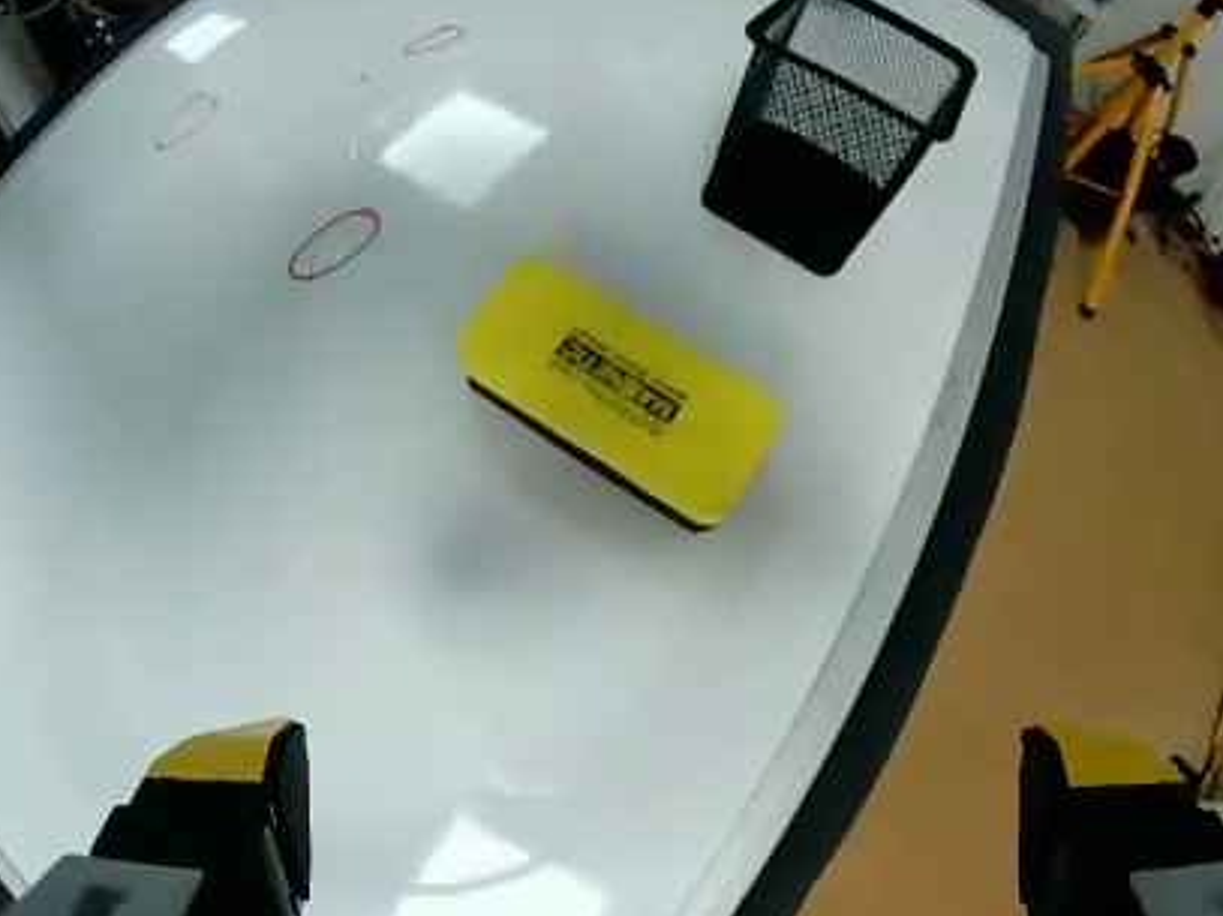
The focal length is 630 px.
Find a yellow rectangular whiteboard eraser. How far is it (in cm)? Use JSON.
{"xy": [665, 418], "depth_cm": 20.7}
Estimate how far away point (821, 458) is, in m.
0.24
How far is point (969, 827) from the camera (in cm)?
94.9
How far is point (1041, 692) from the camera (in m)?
1.05
